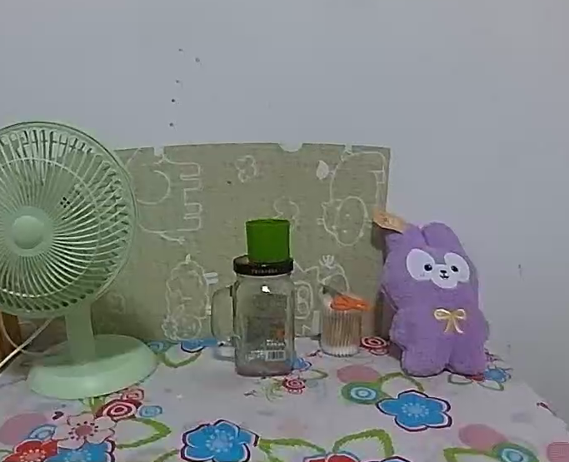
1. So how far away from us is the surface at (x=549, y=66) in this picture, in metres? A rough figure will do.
0.72 m
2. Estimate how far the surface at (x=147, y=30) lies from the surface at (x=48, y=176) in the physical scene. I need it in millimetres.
311 mm
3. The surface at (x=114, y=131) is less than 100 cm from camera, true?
Yes
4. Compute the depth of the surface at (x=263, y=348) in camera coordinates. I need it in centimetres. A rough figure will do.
60 cm
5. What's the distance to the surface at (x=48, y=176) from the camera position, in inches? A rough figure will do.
19 in
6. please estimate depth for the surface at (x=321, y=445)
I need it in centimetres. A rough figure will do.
45 cm
